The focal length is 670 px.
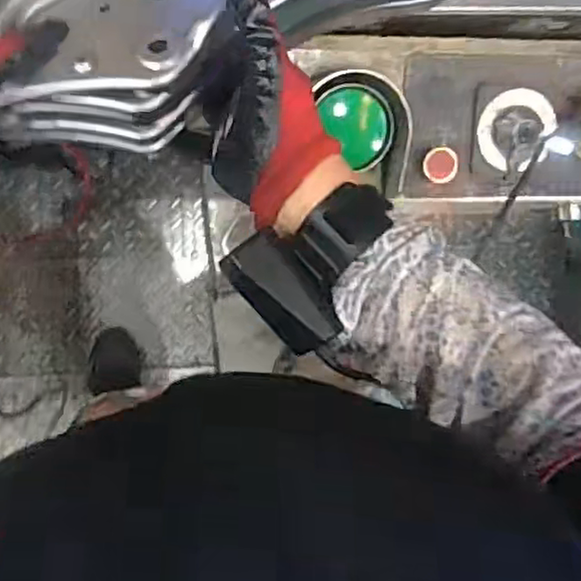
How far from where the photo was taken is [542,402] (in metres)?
0.333

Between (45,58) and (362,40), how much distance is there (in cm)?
26.6

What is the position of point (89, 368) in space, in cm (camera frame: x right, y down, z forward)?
(-39.9, 15.0, 130.4)

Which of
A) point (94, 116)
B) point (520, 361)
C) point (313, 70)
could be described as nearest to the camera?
point (520, 361)

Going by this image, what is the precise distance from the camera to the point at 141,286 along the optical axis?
1.318 m

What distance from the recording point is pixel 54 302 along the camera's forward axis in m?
1.276

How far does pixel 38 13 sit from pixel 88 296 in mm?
952

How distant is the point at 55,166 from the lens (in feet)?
4.026

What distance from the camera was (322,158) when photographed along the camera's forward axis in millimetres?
386

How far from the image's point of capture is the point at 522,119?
1.903 feet

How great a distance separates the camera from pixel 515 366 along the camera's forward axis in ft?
1.125

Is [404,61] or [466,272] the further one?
[404,61]

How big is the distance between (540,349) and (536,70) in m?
0.324

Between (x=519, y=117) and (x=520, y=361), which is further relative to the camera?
(x=519, y=117)

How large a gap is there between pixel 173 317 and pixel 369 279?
101.0cm

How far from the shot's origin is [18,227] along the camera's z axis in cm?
123.3

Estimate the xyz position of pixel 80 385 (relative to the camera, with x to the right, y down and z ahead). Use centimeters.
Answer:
(-41.6, 18.2, 129.8)

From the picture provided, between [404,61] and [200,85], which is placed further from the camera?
[404,61]

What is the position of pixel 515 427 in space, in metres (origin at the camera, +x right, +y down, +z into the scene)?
(0.103, 0.062, 0.338)

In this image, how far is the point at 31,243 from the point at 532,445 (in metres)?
1.111

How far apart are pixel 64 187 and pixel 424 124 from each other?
2.855 ft

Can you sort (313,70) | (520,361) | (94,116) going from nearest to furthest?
(520,361) < (94,116) < (313,70)

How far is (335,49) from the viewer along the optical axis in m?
0.535
